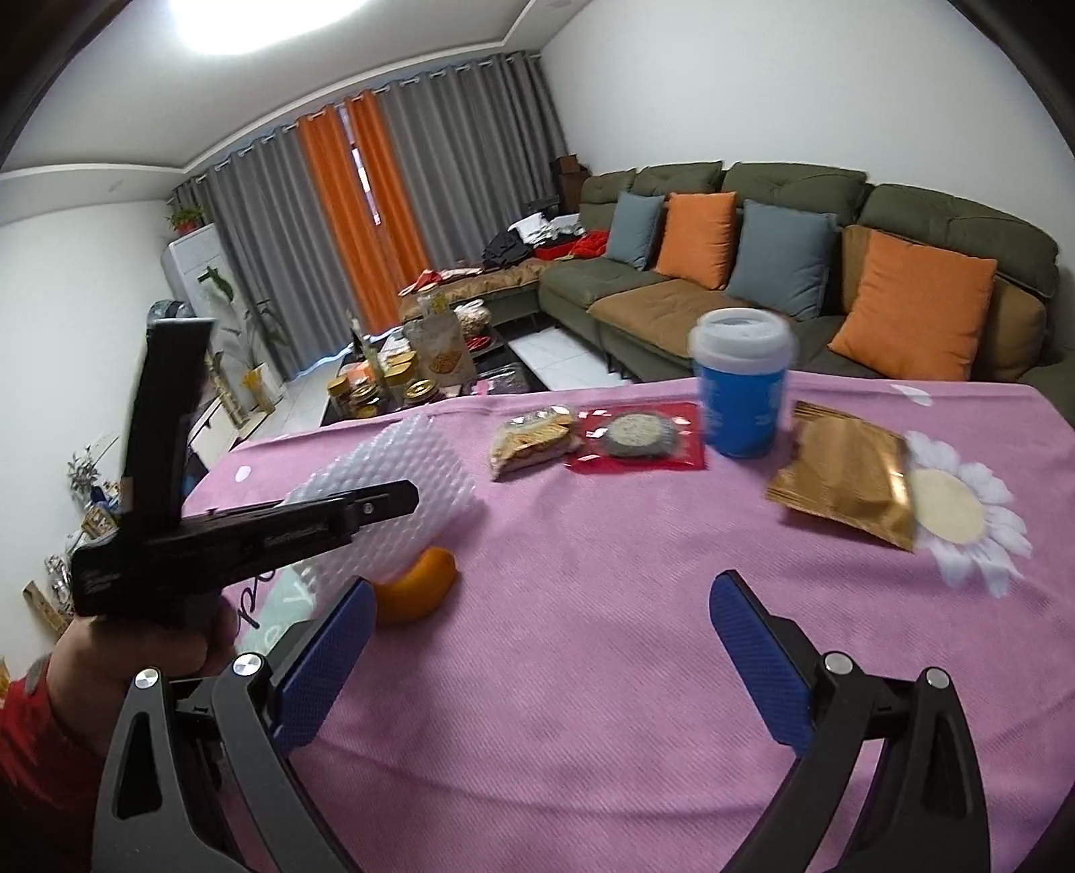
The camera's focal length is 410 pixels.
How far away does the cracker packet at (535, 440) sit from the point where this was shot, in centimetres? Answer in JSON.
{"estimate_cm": 26.0}

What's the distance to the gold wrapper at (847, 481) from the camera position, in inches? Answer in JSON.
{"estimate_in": 6.7}

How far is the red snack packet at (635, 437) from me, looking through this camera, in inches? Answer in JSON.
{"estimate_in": 9.9}

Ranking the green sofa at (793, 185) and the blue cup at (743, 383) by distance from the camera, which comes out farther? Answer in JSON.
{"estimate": "green sofa"}

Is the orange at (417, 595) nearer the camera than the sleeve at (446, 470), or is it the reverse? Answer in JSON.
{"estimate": "orange"}

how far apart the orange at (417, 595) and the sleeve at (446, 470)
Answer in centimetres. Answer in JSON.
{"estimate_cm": 7.3}

